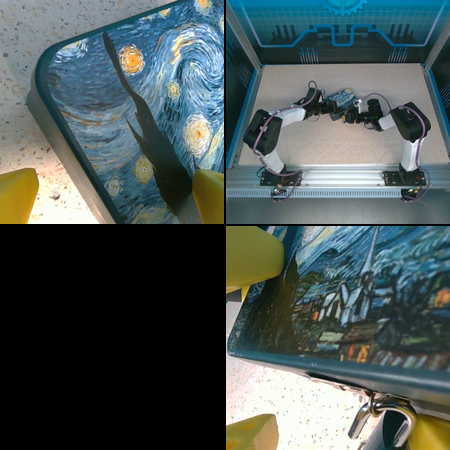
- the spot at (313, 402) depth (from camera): 17.4 cm.
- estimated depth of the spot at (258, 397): 24.5 cm.
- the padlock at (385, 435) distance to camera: 8.0 cm.
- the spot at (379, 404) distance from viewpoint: 7.5 cm.
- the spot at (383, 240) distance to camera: 5.5 cm.
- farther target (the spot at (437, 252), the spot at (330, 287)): The spot at (330, 287).
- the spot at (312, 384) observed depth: 18.3 cm.
